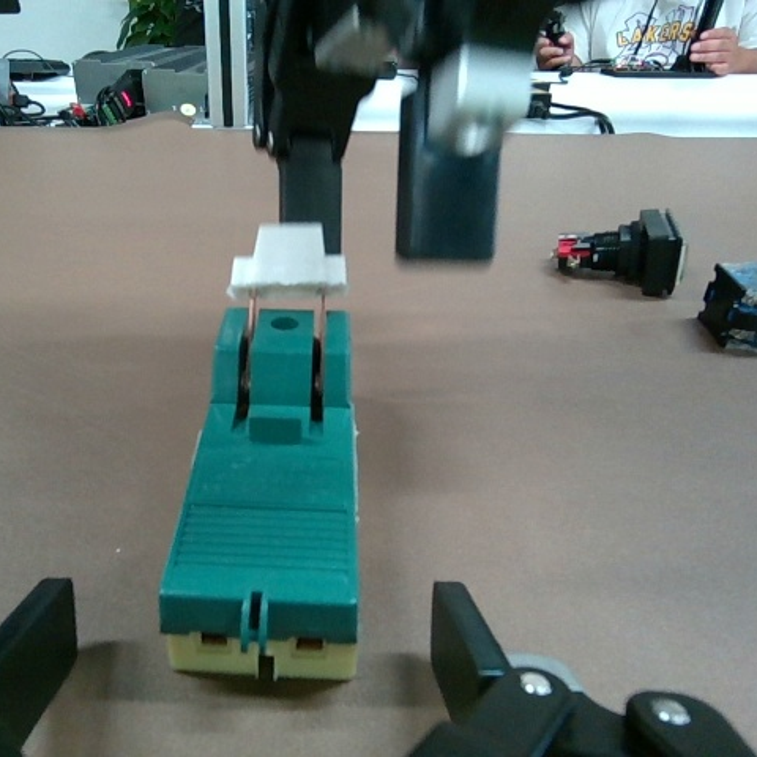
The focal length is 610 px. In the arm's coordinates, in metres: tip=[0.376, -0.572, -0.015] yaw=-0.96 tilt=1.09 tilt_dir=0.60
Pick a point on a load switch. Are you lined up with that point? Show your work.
Load switch: pixel (264, 505)
Going straight down, the gripper lands at: (253, 616)
Error right in the image ~ 0.003 m
Error up in the image ~ 0.003 m
Image right, in the arm's axes = (cos(yaw), sin(yaw)) = (cos(-0.96), sin(-0.96)) = (0.574, -0.819)
Image up, in the arm's axes = (-sin(yaw), cos(yaw)) = (0.819, 0.574)
Move = error right * image right + error up * image up = 0.003 * (0.574, -0.819) + 0.003 * (0.819, 0.574) = (0.004, -0.001) m
New position = tip + move = (0.376, -0.572) + (0.004, -0.001) = (0.380, -0.573) m
Distance to move = sqrt(0.004**2 + (-0.001)**2) = 0.004 m
Lined up (within 0.02 m)? 0.004 < 0.02, so yes
